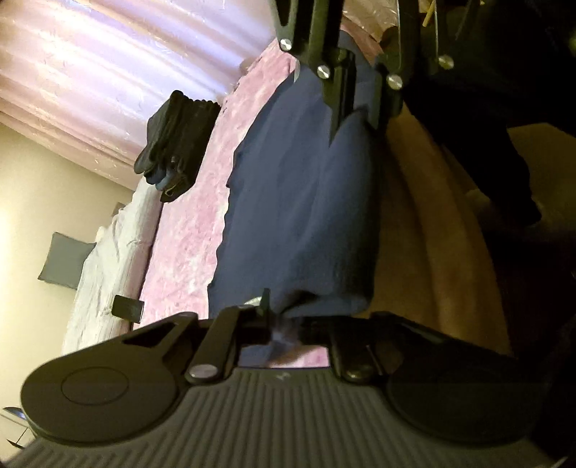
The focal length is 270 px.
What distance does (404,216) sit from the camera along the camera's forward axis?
176mm

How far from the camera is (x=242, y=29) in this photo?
1117 mm

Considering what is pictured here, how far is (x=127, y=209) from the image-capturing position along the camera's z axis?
127.4 cm

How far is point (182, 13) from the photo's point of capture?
38.66 inches

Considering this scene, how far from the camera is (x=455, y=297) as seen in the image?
131mm

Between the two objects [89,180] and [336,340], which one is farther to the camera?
[89,180]

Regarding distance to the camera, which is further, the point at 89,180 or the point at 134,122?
the point at 89,180

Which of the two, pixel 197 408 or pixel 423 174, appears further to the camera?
pixel 423 174

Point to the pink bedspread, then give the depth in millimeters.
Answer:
[187,234], 623 millimeters

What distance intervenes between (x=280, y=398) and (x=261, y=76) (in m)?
0.740

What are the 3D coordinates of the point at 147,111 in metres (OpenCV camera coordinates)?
(-0.904, -0.777, 1.506)

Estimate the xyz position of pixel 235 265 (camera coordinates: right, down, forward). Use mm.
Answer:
(-57, 46, 326)

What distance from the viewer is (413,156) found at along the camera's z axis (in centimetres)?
19.4

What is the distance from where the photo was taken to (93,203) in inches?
72.73

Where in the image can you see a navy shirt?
[299, 202]

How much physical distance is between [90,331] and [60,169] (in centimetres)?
150.0

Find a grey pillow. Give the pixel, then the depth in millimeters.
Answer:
[65, 266], 1487 millimeters

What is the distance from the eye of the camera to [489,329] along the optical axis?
0.115 metres

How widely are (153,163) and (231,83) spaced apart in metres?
0.890

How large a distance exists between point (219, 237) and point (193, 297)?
0.381ft
